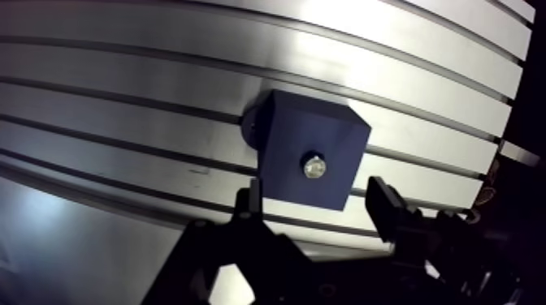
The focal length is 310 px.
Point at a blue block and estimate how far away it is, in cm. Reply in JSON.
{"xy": [313, 150], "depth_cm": 22.9}
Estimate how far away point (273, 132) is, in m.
0.224
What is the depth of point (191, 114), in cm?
29.5
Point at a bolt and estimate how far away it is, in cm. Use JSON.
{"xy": [314, 168], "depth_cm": 22.6}
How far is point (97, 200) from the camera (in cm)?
32.9
